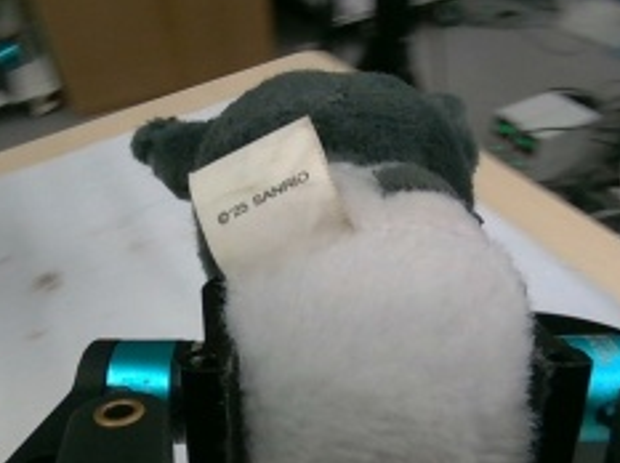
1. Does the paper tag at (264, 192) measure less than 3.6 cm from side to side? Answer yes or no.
Yes.
